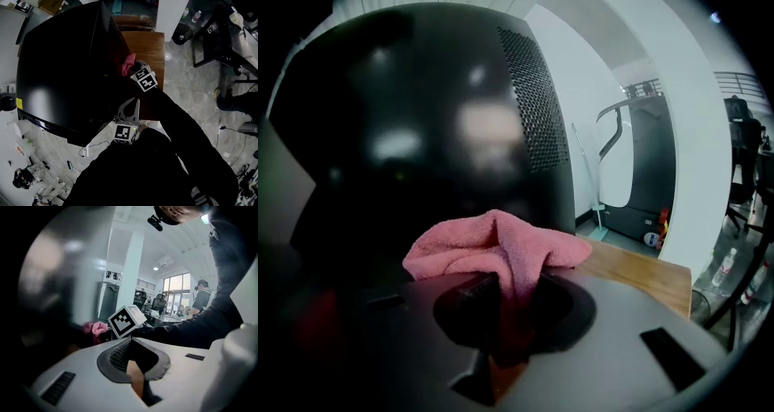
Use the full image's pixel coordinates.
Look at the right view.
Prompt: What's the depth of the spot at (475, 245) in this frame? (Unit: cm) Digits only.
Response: 9.9

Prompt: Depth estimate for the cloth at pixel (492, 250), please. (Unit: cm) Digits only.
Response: 9.9

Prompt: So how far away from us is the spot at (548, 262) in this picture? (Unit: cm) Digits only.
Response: 9.2

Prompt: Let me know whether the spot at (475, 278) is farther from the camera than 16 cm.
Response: no

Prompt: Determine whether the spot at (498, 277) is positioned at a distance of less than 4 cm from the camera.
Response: no

